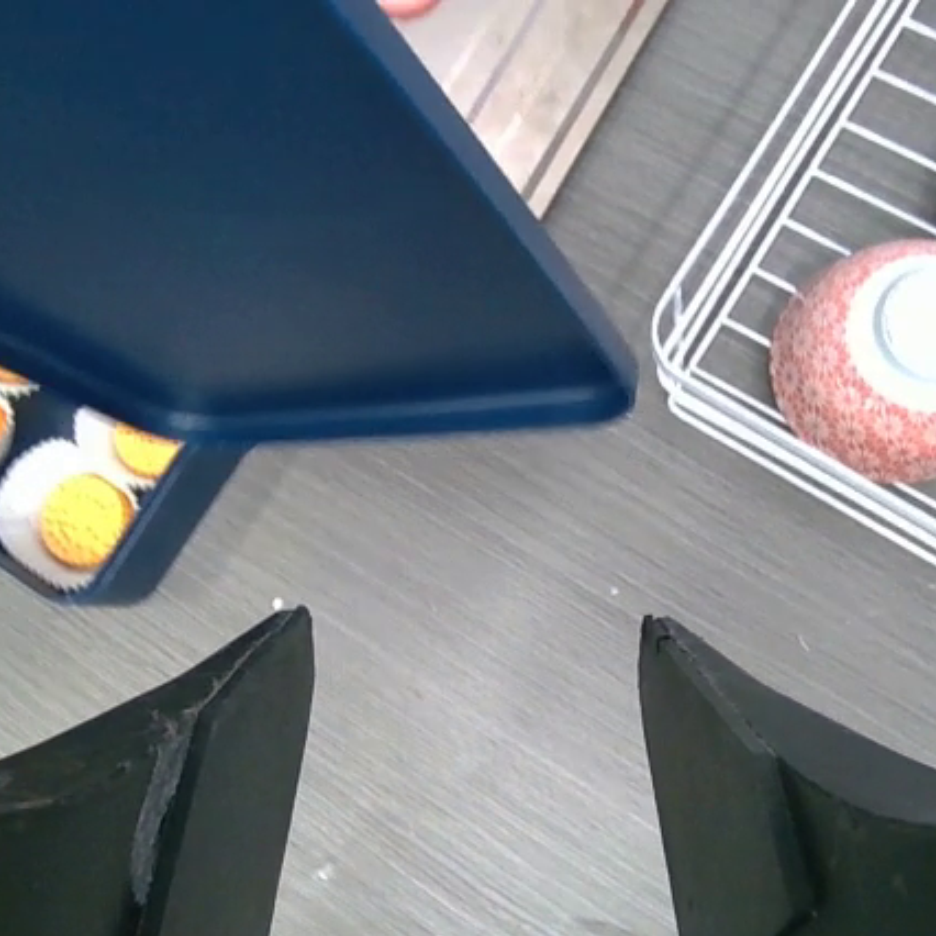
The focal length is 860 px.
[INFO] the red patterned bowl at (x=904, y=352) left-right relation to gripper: Right
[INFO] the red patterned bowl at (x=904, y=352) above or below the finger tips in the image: Above
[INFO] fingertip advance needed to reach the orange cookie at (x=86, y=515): 20.8 centimeters
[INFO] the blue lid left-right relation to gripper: Left
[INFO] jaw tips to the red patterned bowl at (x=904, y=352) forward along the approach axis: 20.4 centimeters
